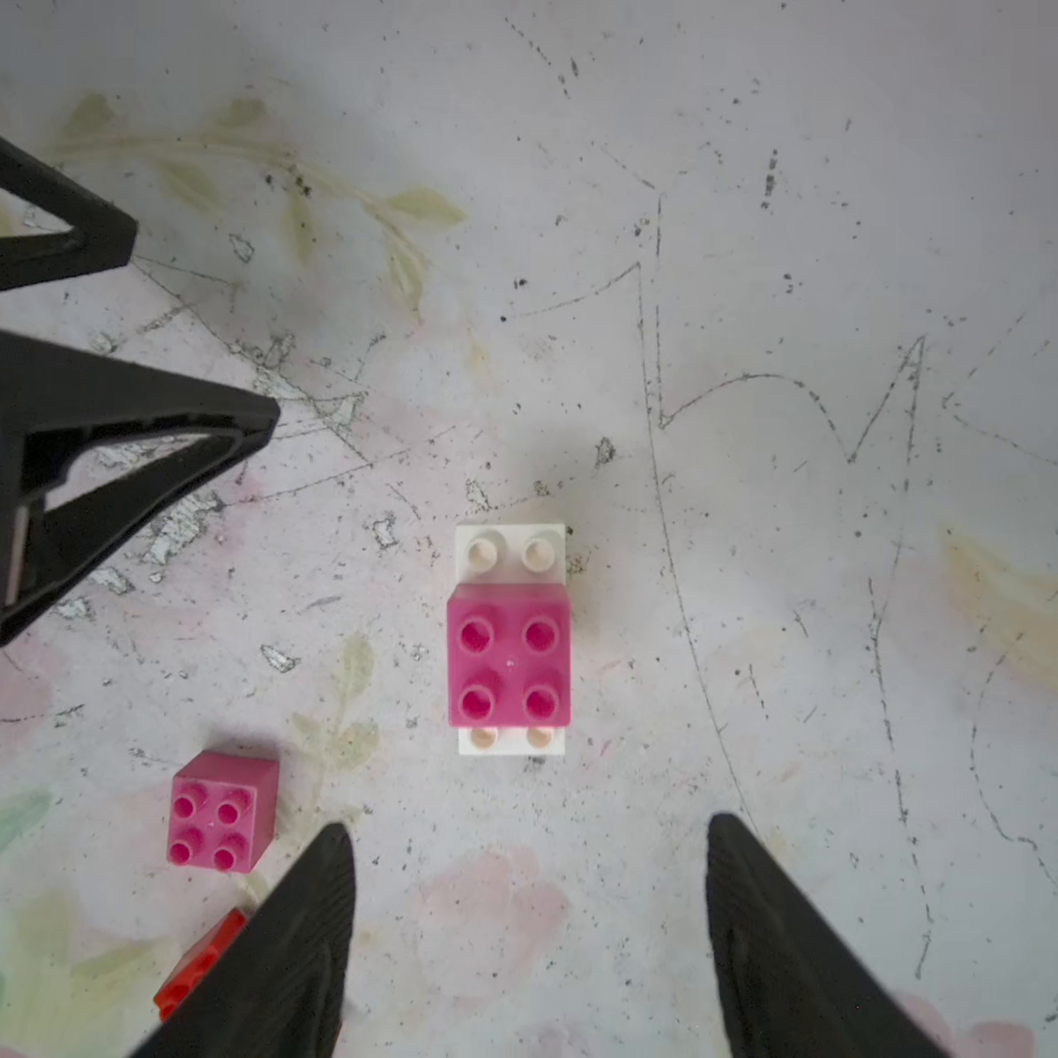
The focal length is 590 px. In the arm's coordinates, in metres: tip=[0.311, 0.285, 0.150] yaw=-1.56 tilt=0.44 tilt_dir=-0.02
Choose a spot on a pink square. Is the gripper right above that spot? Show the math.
Pink square: at (507, 657)
Where the gripper would land: (523, 731)
Offset right in the picture ≈ -0.005 m
Offset up in the picture ≈ 0.017 m
Picture right, in the arm's axes = (cos(yaw), sin(yaw)) = (cos(-1.56), sin(-1.56)) = (0.011, -1.000)
Picture up, in the arm's axes = (-sin(yaw), cos(yaw)) = (1.000, 0.011)
Move = offset right × picture right + offset up × picture up = -0.005 × (0.011, -1.000) + 0.017 × (1.000, 0.011) = (0.017, 0.005) m
Target = tip + move = (0.311, 0.285) + (0.017, 0.005) = (0.328, 0.290) m
Distance to move = √(0.017² + 0.005²) = 0.018 m
Lined up (within 0.02 m)? 0.018 < 0.02, so yes
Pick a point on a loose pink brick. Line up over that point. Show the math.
Loose pink brick: at (220, 811)
Where the gripper would land: (523, 731)
Offset right in the picture ≈ -0.109 m
Offset up in the picture ≈ -0.051 m
Picture right, in the arm's axes = (cos(yaw), sin(yaw)) = (cos(-1.56), sin(-1.56)) = (0.011, -1.000)
Picture up, in the arm's axes = (-sin(yaw), cos(yaw)) = (1.000, 0.011)
Move = offset right × picture right + offset up × picture up = -0.109 × (0.011, -1.000) + (-0.051) × (1.000, 0.011) = (-0.052, 0.108) m
Target = tip + move = (0.311, 0.285) + (-0.052, 0.108) = (0.259, 0.393) m
Distance to move = √((-0.052)² + 0.108²) = 0.120 m
Lined up already (within 0.02 m)? 0.120 ≥ 0.02, so no
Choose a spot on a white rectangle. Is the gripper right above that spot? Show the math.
White rectangle: at (511, 547)
Where the gripper would land: (523, 731)
Offset right in the picture ≈ -0.004 m
Offset up in the picture ≈ 0.041 m
Picture right, in the arm's axes = (cos(yaw), sin(yaw)) = (cos(-1.56), sin(-1.56)) = (0.011, -1.000)
Picture up, in the arm's axes = (-sin(yaw), cos(yaw)) = (1.000, 0.011)
Move = offset right × picture right + offset up × picture up = -0.004 × (0.011, -1.000) + 0.041 × (1.000, 0.011) = (0.041, 0.004) m
Target = tip + move = (0.311, 0.285) + (0.041, 0.004) = (0.352, 0.289) m
Distance to move = √(0.041² + 0.004²) = 0.041 m
Lined up (within 0.02 m)? 0.041 ≥ 0.02, so no
